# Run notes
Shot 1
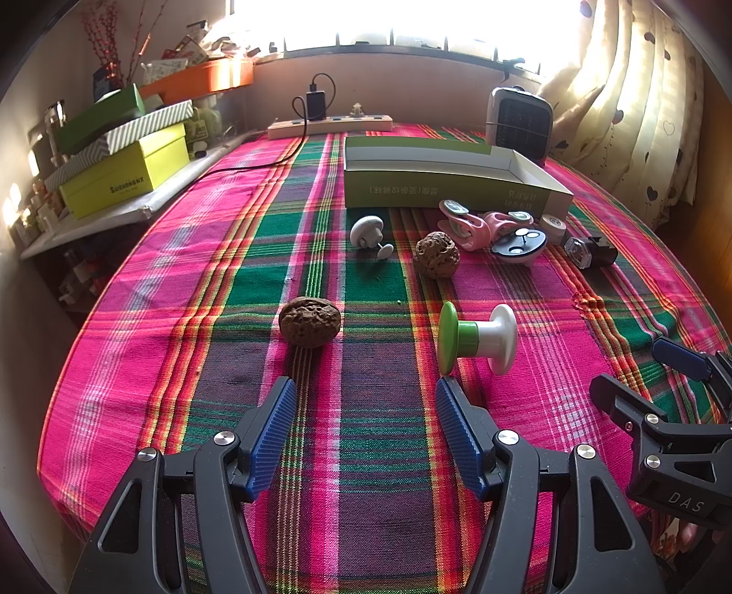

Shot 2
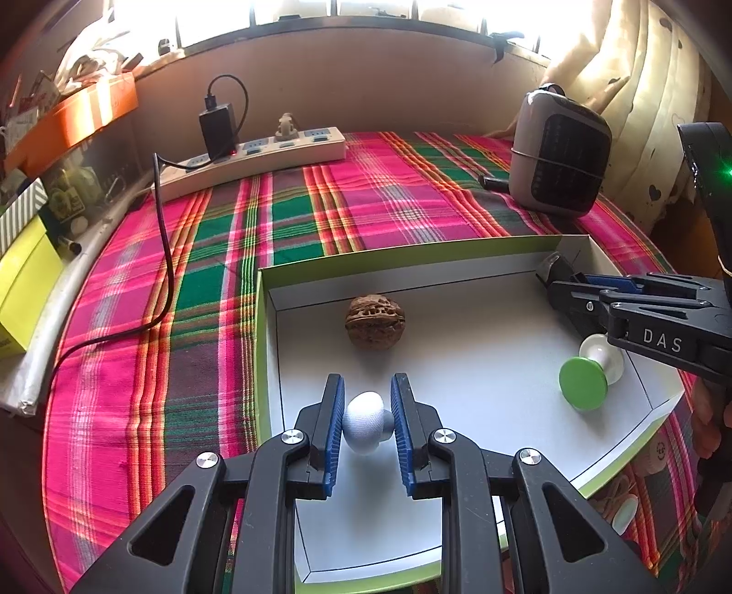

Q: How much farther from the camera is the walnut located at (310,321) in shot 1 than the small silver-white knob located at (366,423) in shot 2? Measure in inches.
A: 1.0 inches
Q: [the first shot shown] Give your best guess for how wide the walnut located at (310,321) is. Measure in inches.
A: ~1.2 inches
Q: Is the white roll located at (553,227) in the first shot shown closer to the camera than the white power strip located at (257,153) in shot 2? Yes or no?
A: Yes
